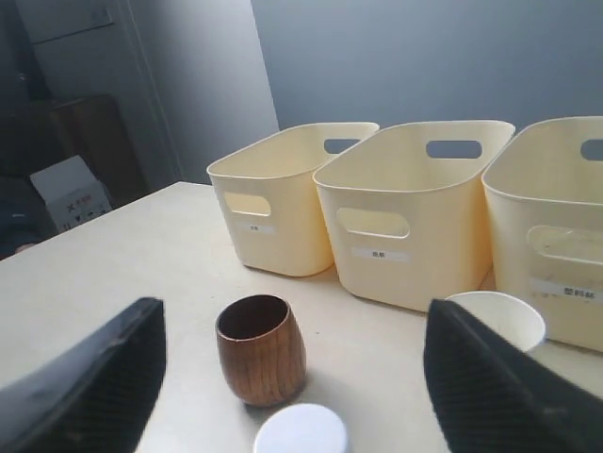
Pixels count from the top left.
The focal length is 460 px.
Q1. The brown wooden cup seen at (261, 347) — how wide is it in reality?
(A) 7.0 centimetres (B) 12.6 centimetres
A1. A

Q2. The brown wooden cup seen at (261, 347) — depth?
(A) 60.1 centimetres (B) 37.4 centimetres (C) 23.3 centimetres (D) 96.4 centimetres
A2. B

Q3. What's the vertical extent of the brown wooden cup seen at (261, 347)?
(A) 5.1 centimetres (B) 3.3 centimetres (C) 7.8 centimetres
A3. C

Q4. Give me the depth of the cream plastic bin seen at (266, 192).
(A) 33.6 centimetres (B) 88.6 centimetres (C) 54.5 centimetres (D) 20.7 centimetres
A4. C

